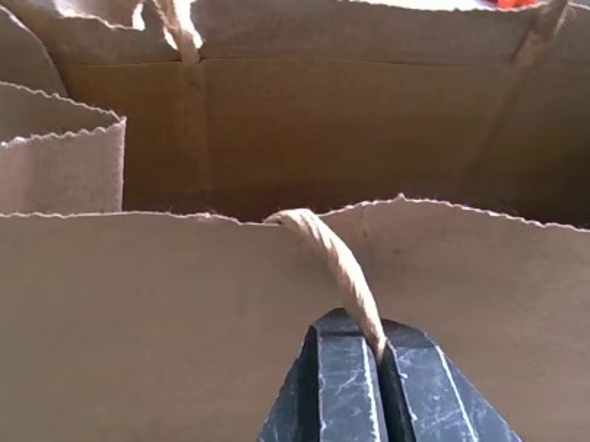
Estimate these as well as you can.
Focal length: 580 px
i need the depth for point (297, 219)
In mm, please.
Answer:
That's 85 millimeters.
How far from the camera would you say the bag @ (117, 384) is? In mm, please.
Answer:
It's 111 millimeters away.
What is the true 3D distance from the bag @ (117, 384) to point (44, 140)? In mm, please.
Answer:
I get 48 millimeters.
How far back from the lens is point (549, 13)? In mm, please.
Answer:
170 millimeters from the camera.
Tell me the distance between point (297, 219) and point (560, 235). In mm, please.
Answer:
Somewhere around 51 millimeters.
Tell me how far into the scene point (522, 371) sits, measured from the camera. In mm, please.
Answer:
Looks like 124 millimeters.
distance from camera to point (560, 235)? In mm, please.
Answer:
I'd estimate 103 millimeters.
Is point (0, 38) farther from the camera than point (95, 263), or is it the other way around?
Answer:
That would be point (0, 38).
